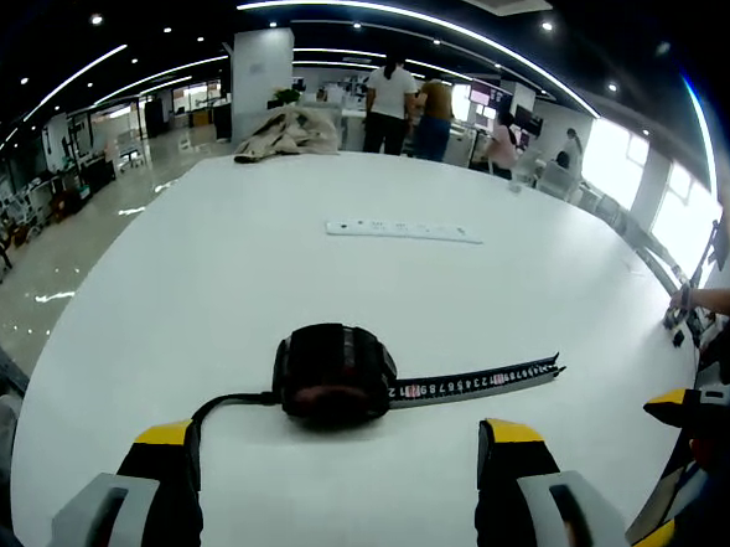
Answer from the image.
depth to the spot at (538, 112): 141.9 in
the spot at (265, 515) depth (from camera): 4.7 in
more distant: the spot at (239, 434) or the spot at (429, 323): The spot at (429, 323)
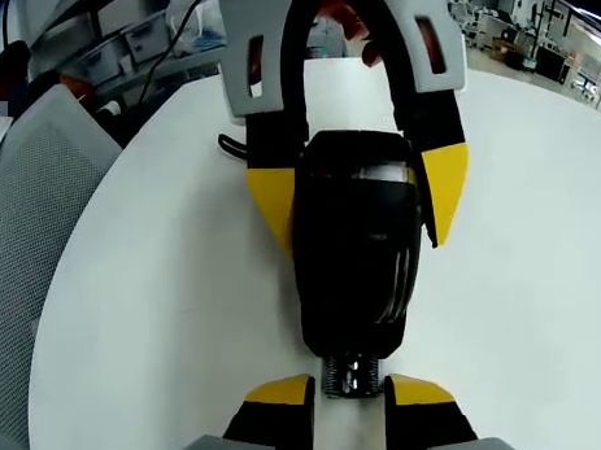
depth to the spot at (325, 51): 31.6 in
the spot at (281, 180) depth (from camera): 4.4 in
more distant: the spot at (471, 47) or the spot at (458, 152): The spot at (471, 47)
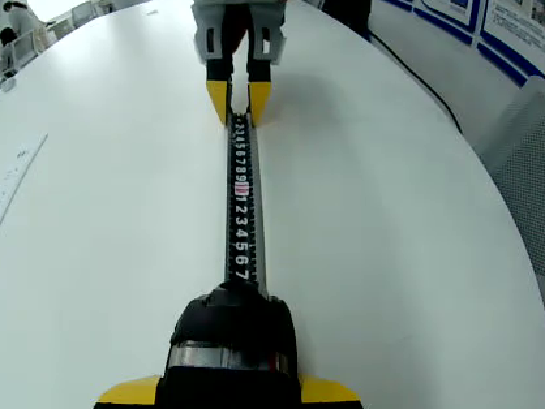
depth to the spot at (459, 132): 12.4 in
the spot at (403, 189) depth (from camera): 9.1 in
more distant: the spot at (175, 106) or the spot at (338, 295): The spot at (175, 106)
